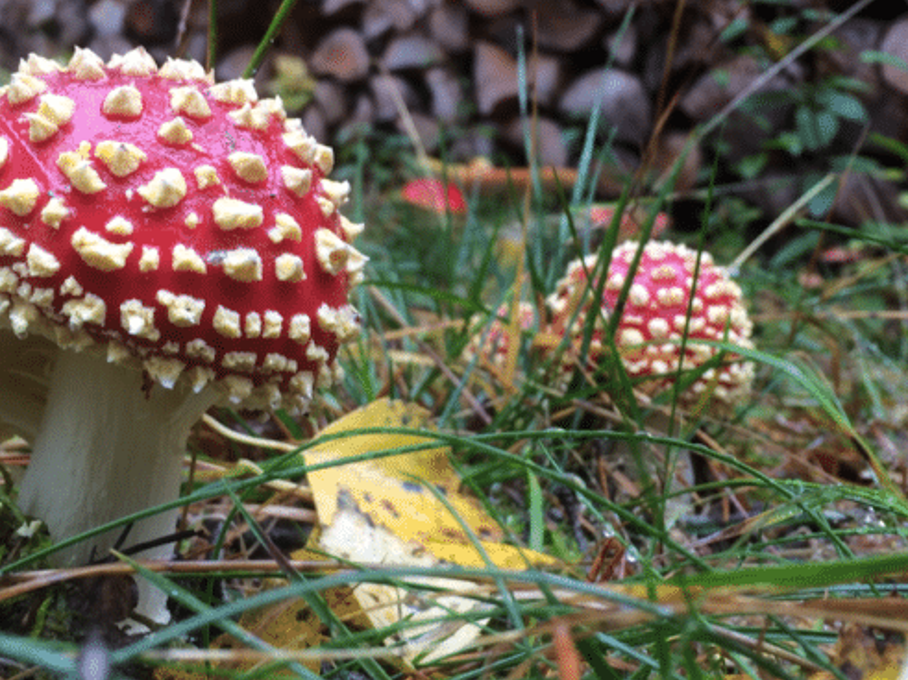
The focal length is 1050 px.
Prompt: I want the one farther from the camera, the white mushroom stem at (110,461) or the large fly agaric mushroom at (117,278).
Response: the white mushroom stem

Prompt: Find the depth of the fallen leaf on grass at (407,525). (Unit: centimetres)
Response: 20.0 centimetres

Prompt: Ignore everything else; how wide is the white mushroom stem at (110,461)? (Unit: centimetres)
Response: 3.0 centimetres

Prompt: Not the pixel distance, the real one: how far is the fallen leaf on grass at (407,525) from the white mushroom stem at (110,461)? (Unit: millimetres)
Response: 58 millimetres

